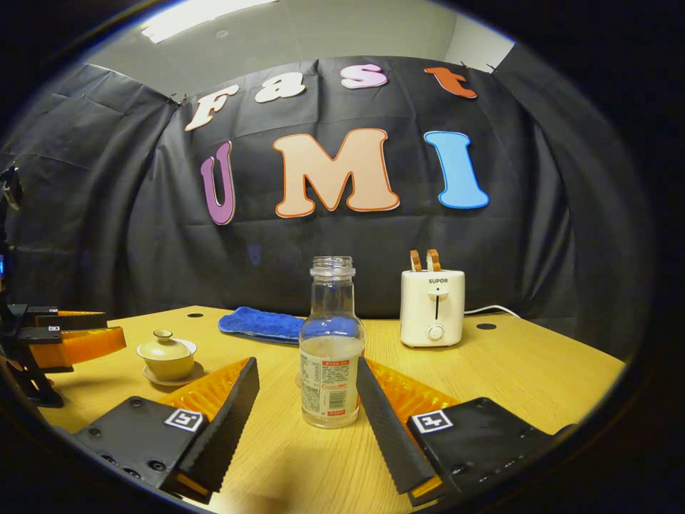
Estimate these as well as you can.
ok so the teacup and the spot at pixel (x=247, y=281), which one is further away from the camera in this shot The spot at pixel (x=247, y=281)
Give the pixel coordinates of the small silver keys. I can't see the small silver keys here.
